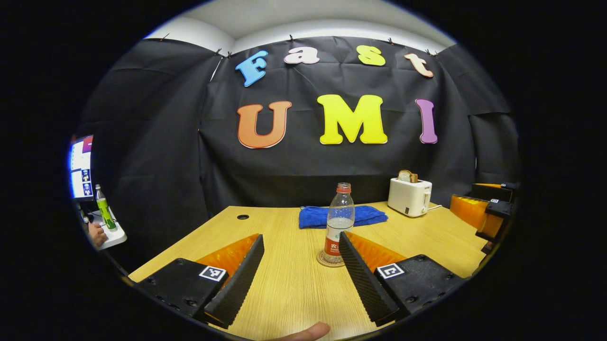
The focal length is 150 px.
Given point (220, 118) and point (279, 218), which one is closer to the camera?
point (279, 218)

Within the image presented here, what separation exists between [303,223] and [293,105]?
0.59 m

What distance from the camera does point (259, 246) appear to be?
123mm

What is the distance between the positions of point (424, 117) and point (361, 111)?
1.170 ft

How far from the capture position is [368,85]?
1.988ft

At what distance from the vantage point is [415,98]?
1.808 feet

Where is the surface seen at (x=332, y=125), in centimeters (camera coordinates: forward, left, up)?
(64.1, -13.3, 24.5)

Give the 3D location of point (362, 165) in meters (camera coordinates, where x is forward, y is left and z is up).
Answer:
(0.642, -0.267, 0.042)

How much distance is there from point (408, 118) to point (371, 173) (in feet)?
1.27

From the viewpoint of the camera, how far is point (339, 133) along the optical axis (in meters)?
0.64

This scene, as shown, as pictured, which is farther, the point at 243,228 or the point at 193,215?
the point at 193,215

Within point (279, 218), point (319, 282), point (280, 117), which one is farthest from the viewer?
point (280, 117)

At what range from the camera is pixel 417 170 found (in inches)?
24.66

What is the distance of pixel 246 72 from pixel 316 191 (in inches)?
35.53

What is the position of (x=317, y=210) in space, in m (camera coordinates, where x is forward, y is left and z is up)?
(0.569, -0.055, -0.162)

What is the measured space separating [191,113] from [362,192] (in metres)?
1.00

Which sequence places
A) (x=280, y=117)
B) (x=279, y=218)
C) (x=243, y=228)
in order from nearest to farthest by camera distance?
(x=243, y=228) < (x=279, y=218) < (x=280, y=117)

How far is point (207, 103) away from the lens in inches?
26.41

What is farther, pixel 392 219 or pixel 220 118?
pixel 220 118

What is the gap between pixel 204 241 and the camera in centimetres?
33.6

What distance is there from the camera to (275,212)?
24.66 inches

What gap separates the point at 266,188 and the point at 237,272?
0.63 metres

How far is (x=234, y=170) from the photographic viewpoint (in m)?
0.70
